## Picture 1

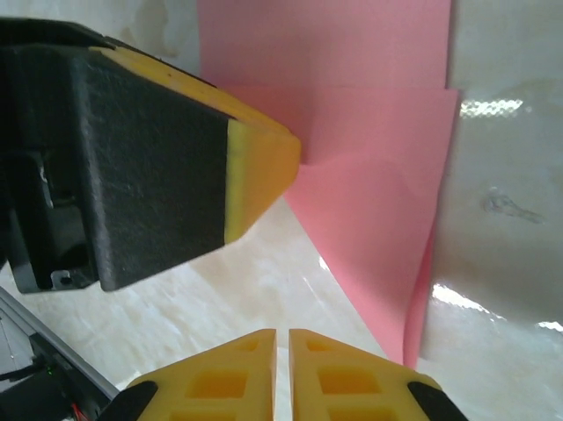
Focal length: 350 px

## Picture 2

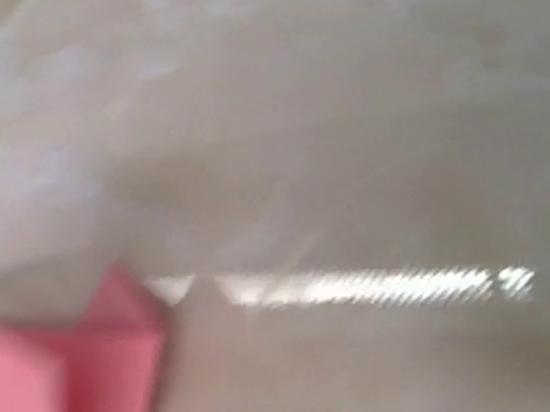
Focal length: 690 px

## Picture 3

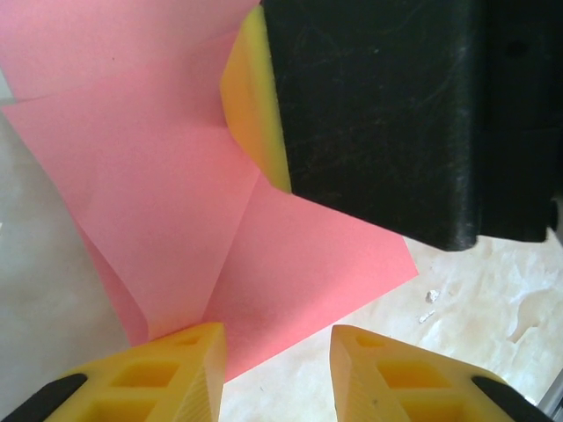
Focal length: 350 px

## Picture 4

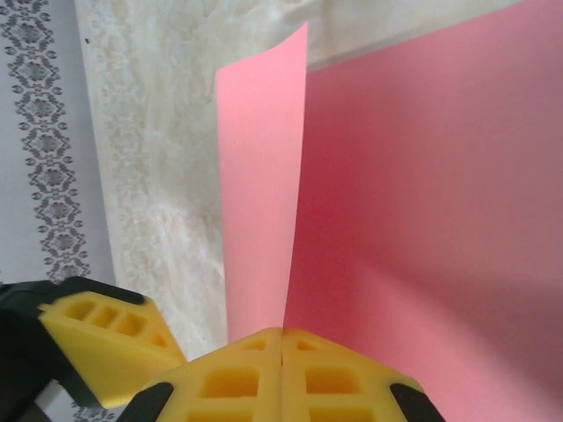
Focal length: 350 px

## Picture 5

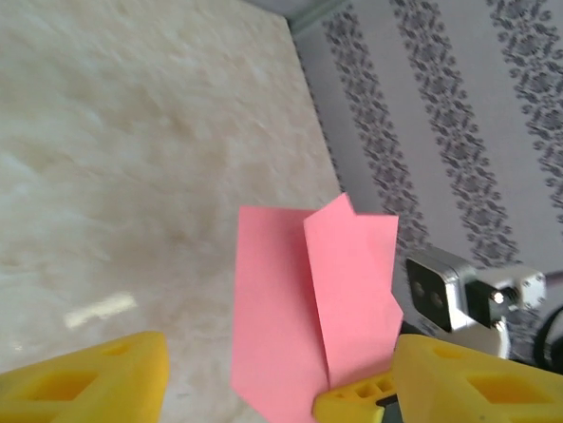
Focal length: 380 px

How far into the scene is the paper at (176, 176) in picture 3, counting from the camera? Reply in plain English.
The paper at (176, 176) in picture 3 sits 9.8 centimeters from the camera.
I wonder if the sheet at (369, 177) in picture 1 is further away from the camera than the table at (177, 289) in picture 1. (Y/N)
N.
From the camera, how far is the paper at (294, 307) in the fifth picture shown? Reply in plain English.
The distance from the camera to the paper at (294, 307) in the fifth picture shown is 19.0 centimeters.
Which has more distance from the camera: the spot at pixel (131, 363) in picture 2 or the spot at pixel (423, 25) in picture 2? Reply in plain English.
Comparing how far the spot at pixel (423, 25) in picture 2 and the spot at pixel (131, 363) in picture 2 are from the camera, the farther is the spot at pixel (131, 363) in picture 2.
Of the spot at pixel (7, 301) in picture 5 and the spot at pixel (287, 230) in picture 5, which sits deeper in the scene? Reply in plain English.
Measured from the camera, the farther of the spot at pixel (7, 301) in picture 5 and the spot at pixel (287, 230) in picture 5 is the spot at pixel (7, 301) in picture 5.
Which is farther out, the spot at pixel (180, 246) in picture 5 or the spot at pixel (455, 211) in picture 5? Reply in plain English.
Looking at the spot at pixel (180, 246) in picture 5 and the spot at pixel (455, 211) in picture 5, the one further back is the spot at pixel (455, 211) in picture 5.
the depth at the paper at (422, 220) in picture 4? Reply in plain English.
The paper at (422, 220) in picture 4 is at a depth of 9.7 centimeters.
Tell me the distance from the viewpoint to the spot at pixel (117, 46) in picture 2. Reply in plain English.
The spot at pixel (117, 46) in picture 2 lies at roughly 14.8 centimeters from the camera.
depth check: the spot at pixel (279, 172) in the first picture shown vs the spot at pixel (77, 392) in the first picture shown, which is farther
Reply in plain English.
In terms of distance to the camera, between the spot at pixel (279, 172) in the first picture shown and the spot at pixel (77, 392) in the first picture shown the larger belongs to the spot at pixel (77, 392) in the first picture shown.
